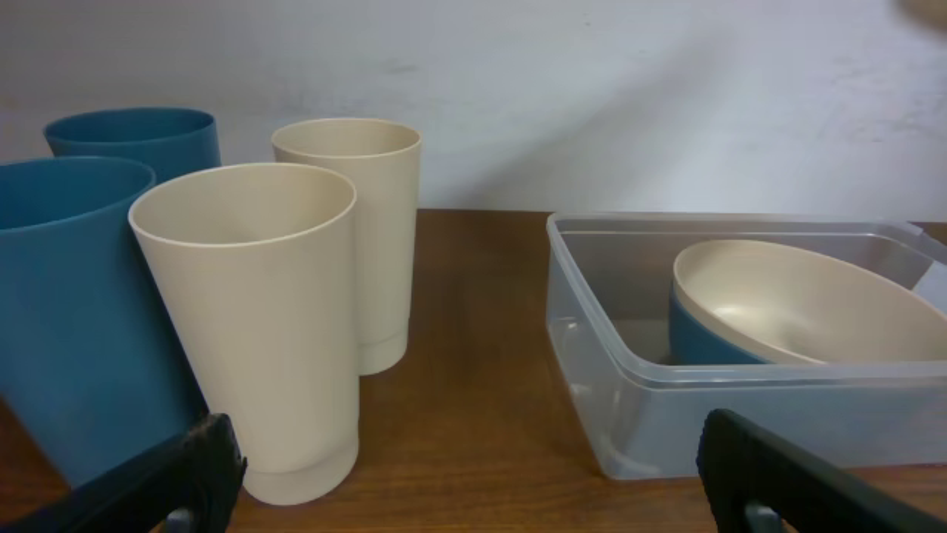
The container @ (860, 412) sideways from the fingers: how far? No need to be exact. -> right 0.21 metres
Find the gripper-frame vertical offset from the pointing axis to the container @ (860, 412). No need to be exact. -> down 0.11 metres
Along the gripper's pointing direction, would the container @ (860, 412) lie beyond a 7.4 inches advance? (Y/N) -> N
